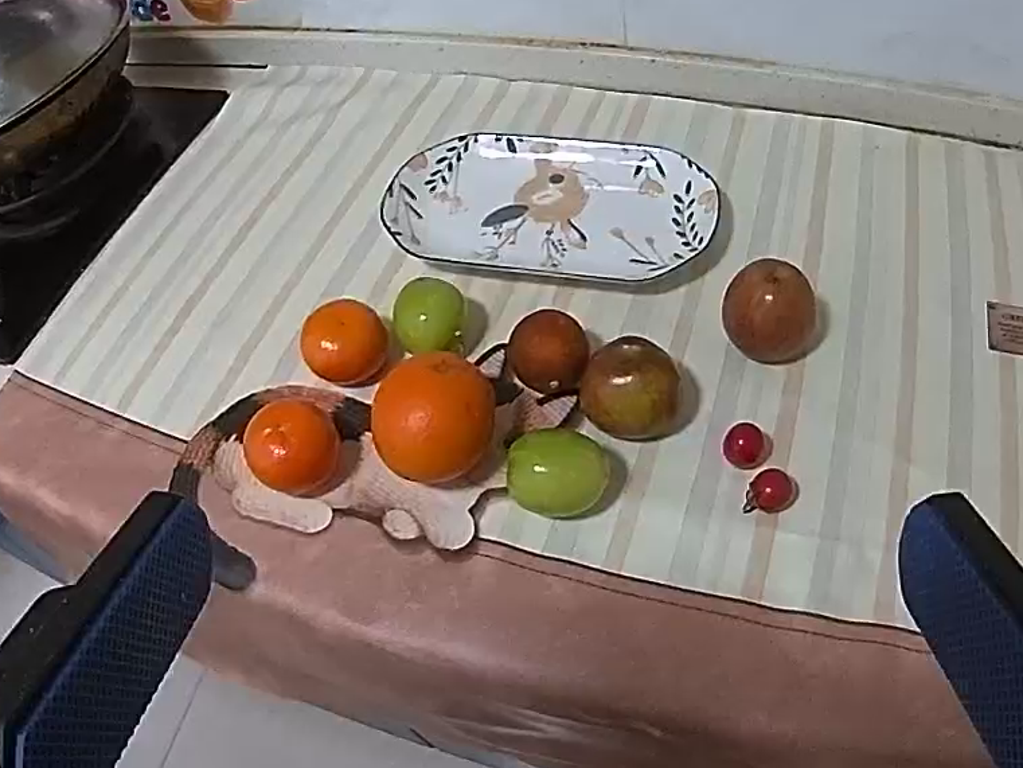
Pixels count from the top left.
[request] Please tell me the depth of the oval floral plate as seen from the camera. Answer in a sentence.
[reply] The distance between the camera and the oval floral plate comes out to 699 millimetres.
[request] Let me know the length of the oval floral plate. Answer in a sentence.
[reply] Measured end to end, the oval floral plate is approximately 276 millimetres.
